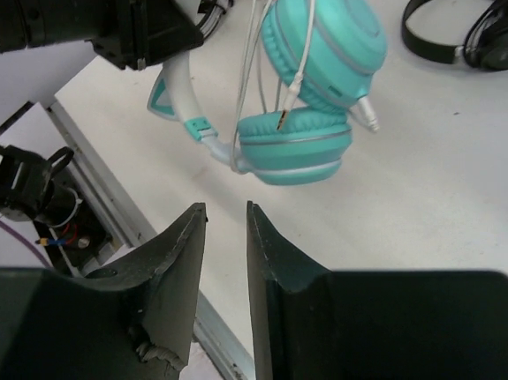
What is the separation between the fingertips and the headphones at (491, 47)? Reply in plain English.
Measured from the fingertips, the headphones at (491, 47) is 410 mm away.
